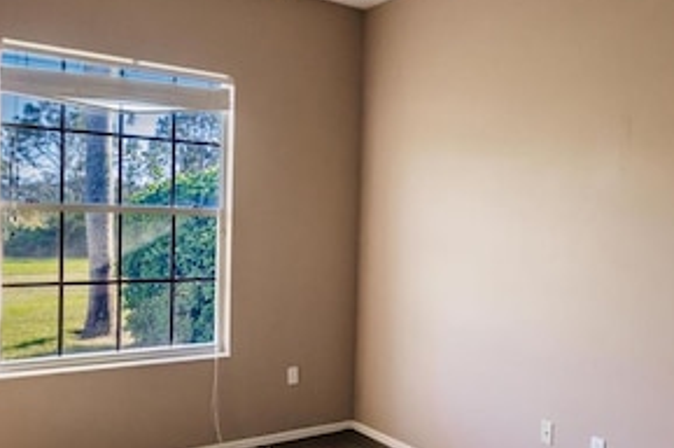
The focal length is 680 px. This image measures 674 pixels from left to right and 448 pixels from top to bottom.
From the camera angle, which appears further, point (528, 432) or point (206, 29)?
point (206, 29)

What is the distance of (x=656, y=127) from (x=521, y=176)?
2.52 feet

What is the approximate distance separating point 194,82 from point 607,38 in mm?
2343

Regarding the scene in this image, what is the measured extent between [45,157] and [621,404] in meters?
3.14

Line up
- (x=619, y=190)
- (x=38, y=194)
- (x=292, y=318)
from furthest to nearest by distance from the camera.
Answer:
(x=292, y=318) → (x=38, y=194) → (x=619, y=190)

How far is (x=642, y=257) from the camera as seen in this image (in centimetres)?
289

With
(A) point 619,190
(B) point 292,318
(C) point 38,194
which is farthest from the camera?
(B) point 292,318

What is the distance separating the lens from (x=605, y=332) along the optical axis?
3025 millimetres

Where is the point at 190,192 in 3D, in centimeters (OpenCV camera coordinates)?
(-88, -19, 418)

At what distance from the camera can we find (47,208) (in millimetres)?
3713

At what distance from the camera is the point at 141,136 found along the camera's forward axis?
401 cm

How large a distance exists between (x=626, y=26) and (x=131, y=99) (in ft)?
8.44

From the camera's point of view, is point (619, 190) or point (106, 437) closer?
point (619, 190)

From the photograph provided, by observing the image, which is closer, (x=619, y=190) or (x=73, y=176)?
(x=619, y=190)

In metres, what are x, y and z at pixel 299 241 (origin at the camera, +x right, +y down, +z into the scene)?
(-0.23, 0.12, 4.49)

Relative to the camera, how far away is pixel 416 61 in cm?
425

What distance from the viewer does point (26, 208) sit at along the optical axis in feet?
12.0

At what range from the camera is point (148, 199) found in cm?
405

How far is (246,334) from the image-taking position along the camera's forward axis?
14.1 feet

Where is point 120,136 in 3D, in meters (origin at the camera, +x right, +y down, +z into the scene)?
(-1.21, -0.49, 3.94)

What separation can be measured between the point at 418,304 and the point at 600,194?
1.47 m

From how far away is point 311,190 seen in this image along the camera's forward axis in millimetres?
4533

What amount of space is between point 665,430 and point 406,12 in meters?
2.85
